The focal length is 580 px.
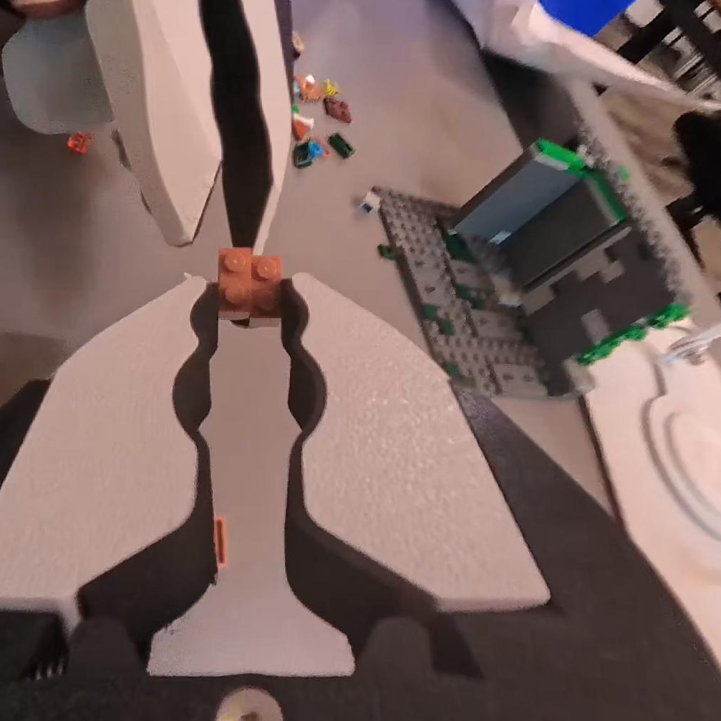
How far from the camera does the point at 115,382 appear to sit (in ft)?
0.289

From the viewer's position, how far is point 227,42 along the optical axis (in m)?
0.154

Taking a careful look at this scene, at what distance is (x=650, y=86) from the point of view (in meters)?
0.503

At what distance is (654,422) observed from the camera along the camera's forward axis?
1.213 ft

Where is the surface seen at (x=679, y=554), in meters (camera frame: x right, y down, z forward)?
(0.150, 0.093, 0.331)

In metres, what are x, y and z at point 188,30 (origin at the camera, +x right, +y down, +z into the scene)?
(-0.040, -0.076, 0.121)

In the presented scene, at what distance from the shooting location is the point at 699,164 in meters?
2.134

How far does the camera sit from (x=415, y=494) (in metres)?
0.080

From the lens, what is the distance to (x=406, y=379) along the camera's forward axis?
0.099 meters

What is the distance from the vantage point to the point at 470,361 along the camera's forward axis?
30.0 centimetres

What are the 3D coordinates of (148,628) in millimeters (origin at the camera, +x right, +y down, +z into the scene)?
(-28, 34, 73)

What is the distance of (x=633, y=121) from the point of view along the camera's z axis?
357.4 centimetres
